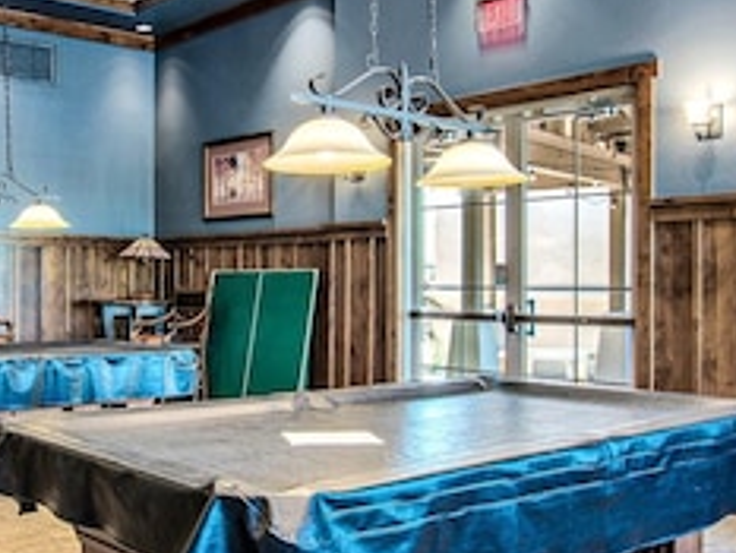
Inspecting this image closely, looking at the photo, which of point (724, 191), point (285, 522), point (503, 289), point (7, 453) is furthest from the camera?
point (503, 289)

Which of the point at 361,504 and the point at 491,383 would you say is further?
the point at 491,383

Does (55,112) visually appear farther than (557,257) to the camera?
Yes

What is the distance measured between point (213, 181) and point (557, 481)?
6.98m

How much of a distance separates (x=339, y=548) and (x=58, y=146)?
8.01 meters

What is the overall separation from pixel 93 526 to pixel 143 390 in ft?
11.1

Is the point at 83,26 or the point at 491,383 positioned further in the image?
the point at 83,26

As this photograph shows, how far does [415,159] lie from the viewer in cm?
729

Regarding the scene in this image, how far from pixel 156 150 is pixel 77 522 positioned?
25.7 feet

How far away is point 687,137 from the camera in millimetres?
5634

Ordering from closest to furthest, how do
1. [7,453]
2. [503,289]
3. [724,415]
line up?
1. [7,453]
2. [724,415]
3. [503,289]

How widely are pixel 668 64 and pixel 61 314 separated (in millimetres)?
6168

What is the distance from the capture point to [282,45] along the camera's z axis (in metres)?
8.40

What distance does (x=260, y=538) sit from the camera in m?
1.94

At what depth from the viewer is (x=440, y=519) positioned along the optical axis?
226cm

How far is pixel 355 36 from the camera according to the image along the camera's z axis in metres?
7.54

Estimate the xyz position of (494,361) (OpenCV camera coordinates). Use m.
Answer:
(0.84, 0.59, 6.67)

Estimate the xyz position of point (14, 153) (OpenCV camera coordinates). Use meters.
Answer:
(-3.50, -1.22, 8.75)

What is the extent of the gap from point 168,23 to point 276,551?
832 centimetres

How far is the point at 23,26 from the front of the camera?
887 cm

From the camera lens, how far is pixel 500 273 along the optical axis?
21.9 ft

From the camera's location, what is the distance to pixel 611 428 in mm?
2937

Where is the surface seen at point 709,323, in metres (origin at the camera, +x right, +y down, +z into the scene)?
(1.87, 0.27, 5.55)
